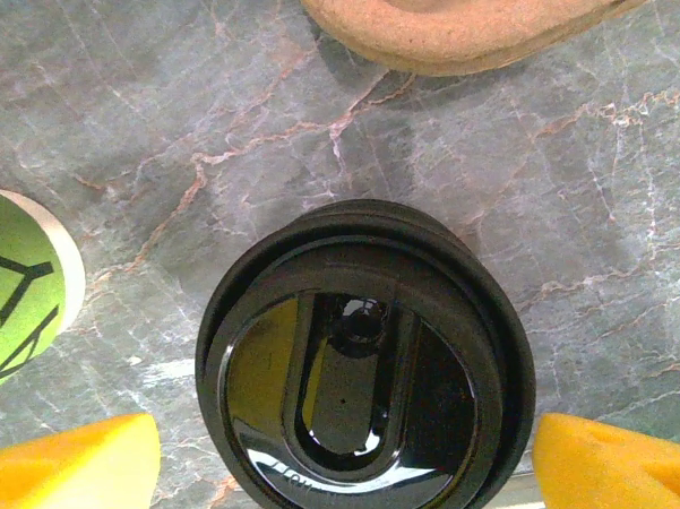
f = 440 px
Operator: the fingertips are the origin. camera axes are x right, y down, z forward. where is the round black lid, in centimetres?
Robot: (0.5, -1.2, 0.9)
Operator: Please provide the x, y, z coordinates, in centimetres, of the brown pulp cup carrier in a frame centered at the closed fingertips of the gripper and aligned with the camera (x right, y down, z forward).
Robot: (1.5, -8.2, -0.4)
